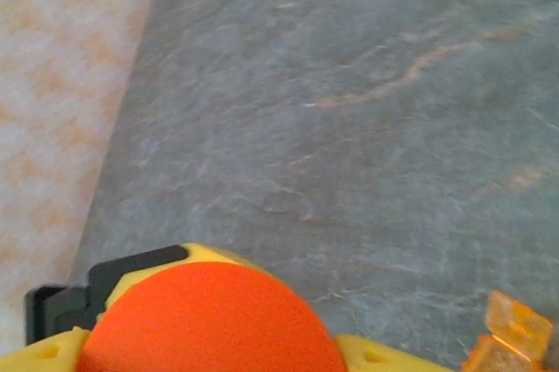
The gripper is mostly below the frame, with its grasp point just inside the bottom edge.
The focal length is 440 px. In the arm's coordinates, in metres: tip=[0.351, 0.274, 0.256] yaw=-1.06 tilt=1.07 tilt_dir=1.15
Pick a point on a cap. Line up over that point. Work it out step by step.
Cap: at (211, 365)
Spot straight below the gripper: (512, 347)
Offset right in the picture ≈ 0.016 m, ignoring height (the point only appears left of the landing spot because of the viewpoint)
Offset up in the picture ≈ -0.001 m
Picture right, in the arm's axes = (cos(yaw), sin(yaw)) = (cos(-1.06), sin(-1.06)) = (0.489, -0.872)
Picture up, in the arm's axes = (-sin(yaw), cos(yaw)) = (0.872, 0.489)
Move = offset right × picture right + offset up × picture up = 0.016 × (0.489, -0.872) + (-0.001) × (0.872, 0.489) = (0.007, -0.014) m
New position = tip + move = (0.351, 0.274) + (0.007, -0.014) = (0.358, 0.260) m
Length of the move = √(0.007² + (-0.014)²) = 0.016 m
Lined up before the move (within 0.02 m)? 0.016 < 0.02, so yes
